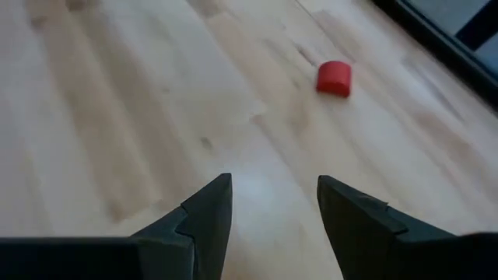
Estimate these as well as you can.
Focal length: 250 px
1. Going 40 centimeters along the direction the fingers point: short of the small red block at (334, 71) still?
no
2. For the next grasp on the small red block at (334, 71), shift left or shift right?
right
